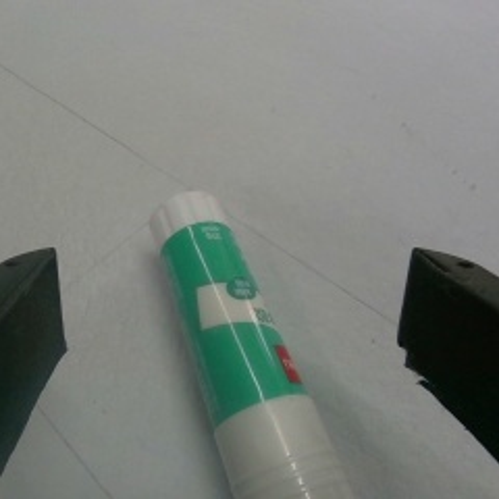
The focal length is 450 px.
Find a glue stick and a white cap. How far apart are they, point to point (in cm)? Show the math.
Glue stick: at (273, 439), depth ≈ 10.2 cm
White cap: at (192, 206), depth ≈ 14.3 cm
Offset across the image ≈ 5.9 cm
Depth offset = 14.3 - 10.2 = 4.1 cm
Distance = sqrt(offset across the image^2 + depth offset^2) = sqrt(5.9^2 + 4.1^2) = 7.2 cm
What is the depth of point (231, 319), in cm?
11.9
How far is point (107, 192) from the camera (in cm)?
18.5
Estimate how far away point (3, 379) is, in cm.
7.2
